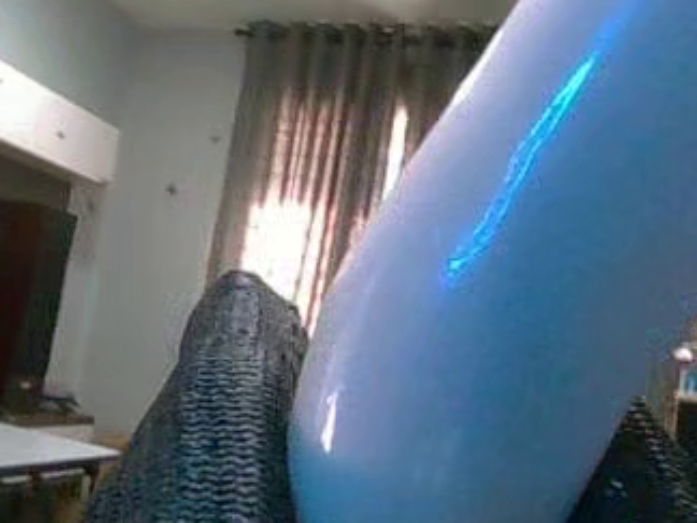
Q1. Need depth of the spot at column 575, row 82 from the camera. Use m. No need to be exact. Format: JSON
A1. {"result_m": 0.06}

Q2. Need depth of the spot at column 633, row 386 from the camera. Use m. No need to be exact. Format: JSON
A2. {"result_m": 0.07}

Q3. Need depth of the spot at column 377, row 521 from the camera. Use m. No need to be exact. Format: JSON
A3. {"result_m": 0.06}

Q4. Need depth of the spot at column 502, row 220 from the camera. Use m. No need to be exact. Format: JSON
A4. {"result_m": 0.06}

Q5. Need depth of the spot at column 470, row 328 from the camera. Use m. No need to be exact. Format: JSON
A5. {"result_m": 0.06}

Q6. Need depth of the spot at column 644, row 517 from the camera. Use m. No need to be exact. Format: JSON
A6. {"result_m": 0.06}

